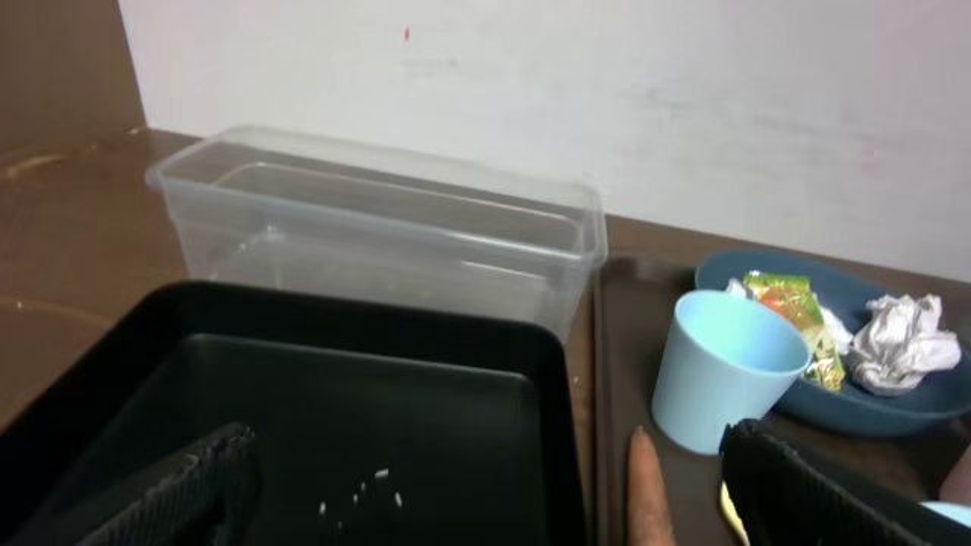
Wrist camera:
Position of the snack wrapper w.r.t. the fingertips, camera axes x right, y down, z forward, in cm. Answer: 25.0, -1.7, 31.9
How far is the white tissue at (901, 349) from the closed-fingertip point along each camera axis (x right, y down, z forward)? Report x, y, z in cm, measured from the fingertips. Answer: 31.3, 2.4, 27.3
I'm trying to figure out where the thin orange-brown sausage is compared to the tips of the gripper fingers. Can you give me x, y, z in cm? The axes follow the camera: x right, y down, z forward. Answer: 8.2, 9.0, 15.2
